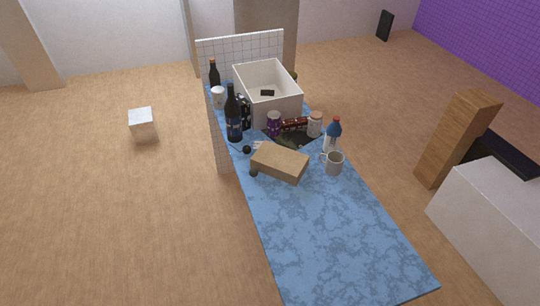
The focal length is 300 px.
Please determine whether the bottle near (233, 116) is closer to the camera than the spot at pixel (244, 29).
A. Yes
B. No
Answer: A
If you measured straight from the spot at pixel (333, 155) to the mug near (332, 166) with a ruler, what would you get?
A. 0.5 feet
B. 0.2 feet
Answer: B
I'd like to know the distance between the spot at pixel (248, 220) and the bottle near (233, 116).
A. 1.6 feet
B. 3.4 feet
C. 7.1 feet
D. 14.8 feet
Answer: B
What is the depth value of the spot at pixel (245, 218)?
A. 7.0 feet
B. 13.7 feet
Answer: A
